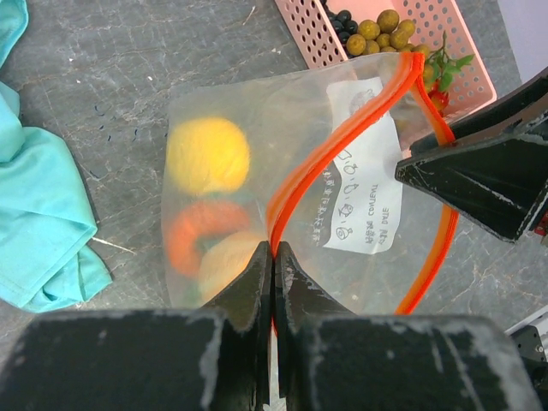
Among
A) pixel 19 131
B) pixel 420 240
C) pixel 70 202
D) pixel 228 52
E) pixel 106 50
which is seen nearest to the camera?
pixel 19 131

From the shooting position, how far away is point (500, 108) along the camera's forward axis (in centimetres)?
18.6

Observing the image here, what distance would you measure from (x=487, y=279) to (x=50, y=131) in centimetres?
62.4

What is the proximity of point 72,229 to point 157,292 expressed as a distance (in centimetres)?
10.5

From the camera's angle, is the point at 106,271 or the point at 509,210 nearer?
the point at 509,210

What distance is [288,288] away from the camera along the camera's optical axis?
0.091 meters

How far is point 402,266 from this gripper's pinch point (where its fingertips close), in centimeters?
37.1

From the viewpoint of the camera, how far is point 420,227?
1.600ft

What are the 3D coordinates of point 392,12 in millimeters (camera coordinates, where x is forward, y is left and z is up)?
(412, -141, 240)

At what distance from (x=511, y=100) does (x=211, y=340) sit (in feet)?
0.698

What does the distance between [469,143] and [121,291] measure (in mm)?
337

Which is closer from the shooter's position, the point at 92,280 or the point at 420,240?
the point at 92,280

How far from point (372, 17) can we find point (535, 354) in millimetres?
589

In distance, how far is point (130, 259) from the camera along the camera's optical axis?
0.350 m

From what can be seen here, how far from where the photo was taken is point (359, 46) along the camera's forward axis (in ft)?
1.223

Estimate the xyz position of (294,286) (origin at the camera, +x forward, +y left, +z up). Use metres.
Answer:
(0.093, -0.004, -0.023)

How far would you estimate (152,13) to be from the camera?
0.386 metres

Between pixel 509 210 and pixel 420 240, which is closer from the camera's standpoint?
pixel 509 210

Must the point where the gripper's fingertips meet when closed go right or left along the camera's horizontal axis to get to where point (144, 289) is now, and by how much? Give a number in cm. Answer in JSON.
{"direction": "left", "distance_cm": 14.1}

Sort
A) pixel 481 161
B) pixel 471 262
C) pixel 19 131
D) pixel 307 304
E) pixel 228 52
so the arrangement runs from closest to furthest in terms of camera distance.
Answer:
pixel 307 304
pixel 481 161
pixel 19 131
pixel 228 52
pixel 471 262

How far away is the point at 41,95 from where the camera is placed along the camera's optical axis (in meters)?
0.337

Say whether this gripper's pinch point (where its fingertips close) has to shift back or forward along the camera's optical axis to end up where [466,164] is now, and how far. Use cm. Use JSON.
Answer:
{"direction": "forward", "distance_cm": 3.2}

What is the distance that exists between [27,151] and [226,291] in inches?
12.52

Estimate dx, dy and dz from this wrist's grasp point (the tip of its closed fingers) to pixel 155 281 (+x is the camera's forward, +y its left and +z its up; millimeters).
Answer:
(207, 130, -63)

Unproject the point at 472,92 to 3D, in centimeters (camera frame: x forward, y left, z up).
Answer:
(47.2, -27.6, 16.1)

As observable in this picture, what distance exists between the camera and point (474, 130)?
0.648ft

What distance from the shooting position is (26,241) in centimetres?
30.7
